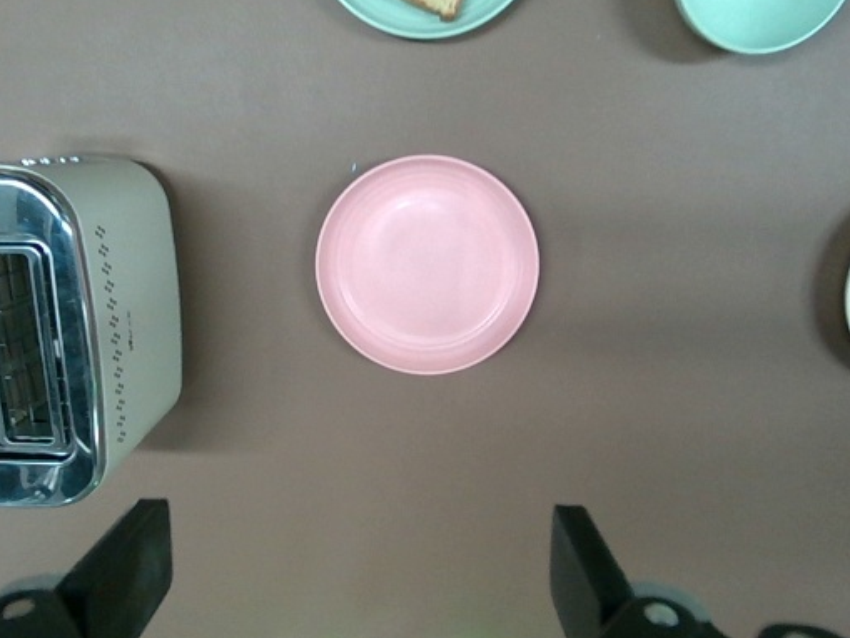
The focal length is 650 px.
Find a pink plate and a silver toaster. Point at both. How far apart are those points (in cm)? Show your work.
Pink plate: pixel (428, 248), depth ≈ 59.2 cm
Silver toaster: pixel (57, 246), depth ≈ 43.0 cm
Difference across the image ≈ 25.4 cm
Depth difference = 59.2 - 43.0 = 16.2 cm
Total distance = √(difference across the image² + depth difference²) = √(25.4² + 16.2²) = 30.1 cm
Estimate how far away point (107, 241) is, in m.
0.470
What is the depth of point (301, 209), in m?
0.590
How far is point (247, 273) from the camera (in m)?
0.606
